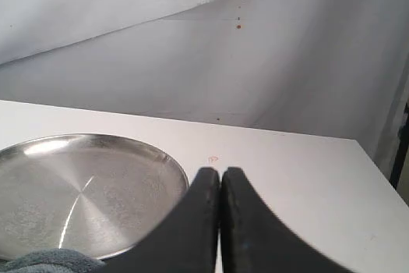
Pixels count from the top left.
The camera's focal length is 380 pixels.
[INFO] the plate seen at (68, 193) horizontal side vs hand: left
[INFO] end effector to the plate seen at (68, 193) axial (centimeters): 31
